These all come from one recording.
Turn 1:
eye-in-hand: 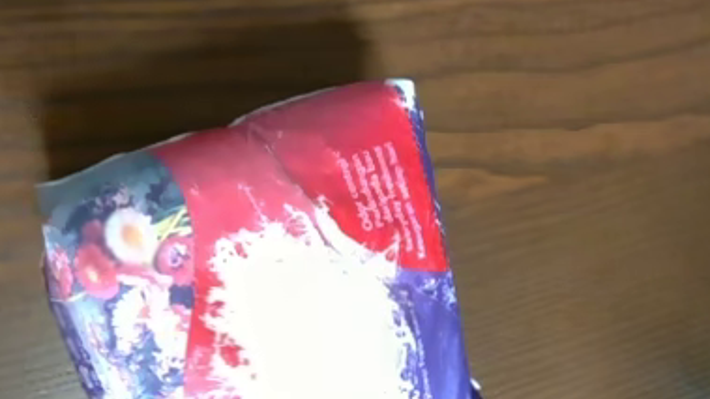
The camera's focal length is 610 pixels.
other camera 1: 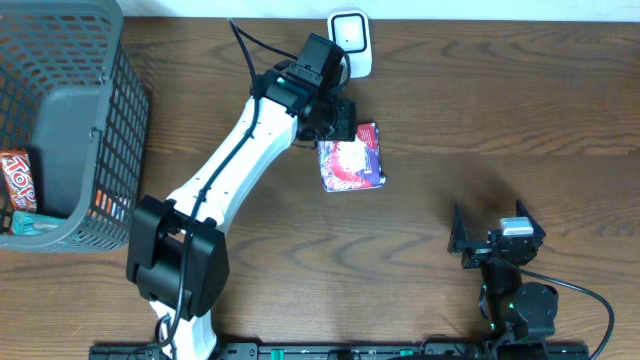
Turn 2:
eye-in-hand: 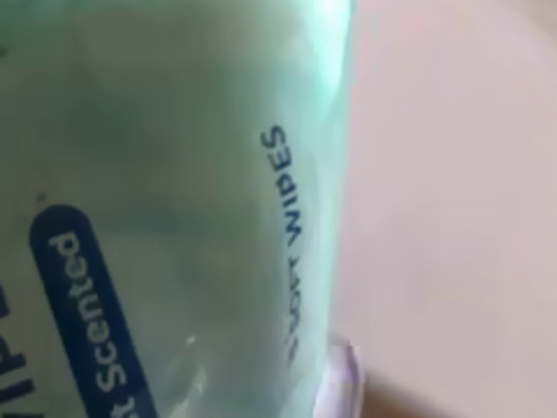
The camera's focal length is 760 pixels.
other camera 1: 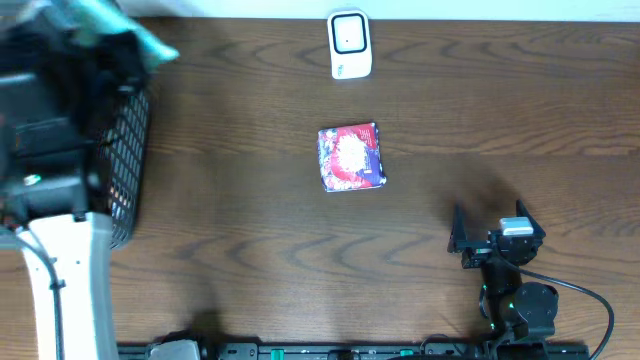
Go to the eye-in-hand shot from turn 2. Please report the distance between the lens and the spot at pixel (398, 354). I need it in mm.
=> 698
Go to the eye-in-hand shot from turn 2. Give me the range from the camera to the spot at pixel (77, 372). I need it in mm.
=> 75
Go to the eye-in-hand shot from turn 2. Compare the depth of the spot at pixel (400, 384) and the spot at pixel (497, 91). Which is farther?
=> spot at pixel (400, 384)
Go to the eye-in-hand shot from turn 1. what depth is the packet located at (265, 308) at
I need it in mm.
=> 171
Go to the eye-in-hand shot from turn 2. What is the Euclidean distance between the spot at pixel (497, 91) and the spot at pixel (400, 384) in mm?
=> 349
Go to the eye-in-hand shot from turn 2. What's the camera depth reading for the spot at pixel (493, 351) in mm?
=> 683
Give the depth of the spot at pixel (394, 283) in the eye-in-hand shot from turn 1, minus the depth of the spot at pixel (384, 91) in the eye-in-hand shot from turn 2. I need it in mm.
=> -297
